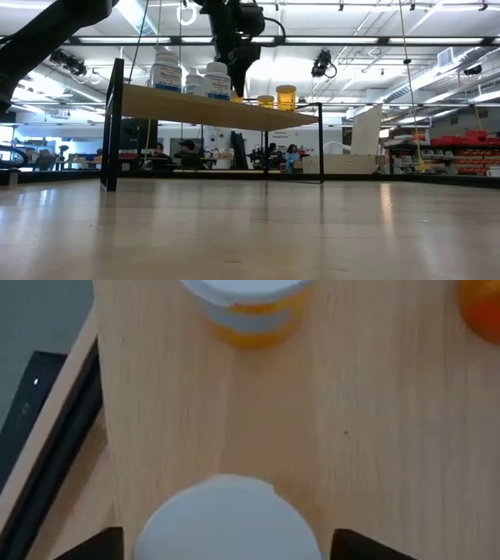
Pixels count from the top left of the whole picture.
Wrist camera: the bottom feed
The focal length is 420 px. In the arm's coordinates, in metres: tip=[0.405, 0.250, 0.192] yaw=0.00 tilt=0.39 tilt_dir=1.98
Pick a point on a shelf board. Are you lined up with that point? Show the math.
Shelf board: pixel (389, 436)
Going straight down, the gripper lands at: (236, 551)
Gap right in the image: about 0.052 m
Gap up in the image: about 0.034 m
Image right, in the arm's axes = (cos(yaw), sin(yaw)) = (cos(0.00), sin(0.00)) = (1.000, 0.000)
Image up, in the arm's axes = (-sin(yaw), cos(yaw)) = (0.000, 1.000)
Move = gap right * image right + gap up * image up = 0.052 * (1.000, 0.000) + 0.034 * (0.000, 1.000) = (0.052, 0.034) m
New position = tip + move = (0.405, 0.250) + (0.052, 0.034) = (0.457, 0.284) m
Distance to move = sqrt(0.052^2 + 0.034^2) = 0.062 m
Lined up (within 0.02 m)? 0.062 >= 0.02, so no
